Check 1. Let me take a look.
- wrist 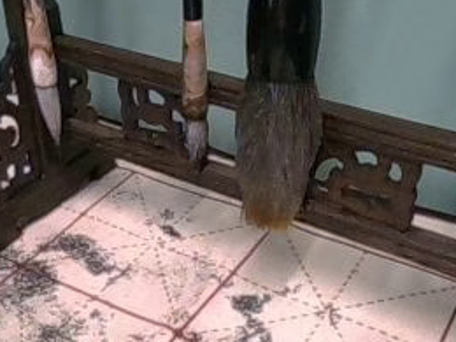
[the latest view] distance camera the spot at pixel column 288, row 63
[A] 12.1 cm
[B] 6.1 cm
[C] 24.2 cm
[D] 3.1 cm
C
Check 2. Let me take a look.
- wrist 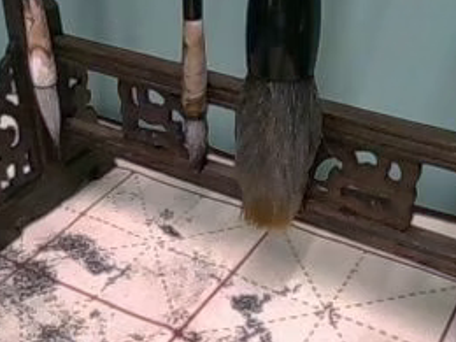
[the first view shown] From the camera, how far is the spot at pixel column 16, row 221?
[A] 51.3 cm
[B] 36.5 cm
B
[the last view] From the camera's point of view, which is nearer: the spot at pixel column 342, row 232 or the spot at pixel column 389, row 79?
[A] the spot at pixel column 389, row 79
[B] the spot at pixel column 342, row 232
B
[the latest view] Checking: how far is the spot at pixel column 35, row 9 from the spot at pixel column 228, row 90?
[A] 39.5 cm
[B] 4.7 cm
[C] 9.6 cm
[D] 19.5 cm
C
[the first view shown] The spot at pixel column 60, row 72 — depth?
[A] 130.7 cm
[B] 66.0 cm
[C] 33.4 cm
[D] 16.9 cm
C
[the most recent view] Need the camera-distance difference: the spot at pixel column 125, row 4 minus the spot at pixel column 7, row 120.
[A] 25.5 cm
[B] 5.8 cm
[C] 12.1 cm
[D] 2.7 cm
B
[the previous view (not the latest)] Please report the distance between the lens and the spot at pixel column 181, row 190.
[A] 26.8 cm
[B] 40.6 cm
B
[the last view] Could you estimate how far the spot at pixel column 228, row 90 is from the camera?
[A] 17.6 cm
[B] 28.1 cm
B
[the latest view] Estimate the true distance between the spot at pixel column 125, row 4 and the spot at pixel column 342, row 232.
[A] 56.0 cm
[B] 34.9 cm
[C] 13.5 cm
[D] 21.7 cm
D
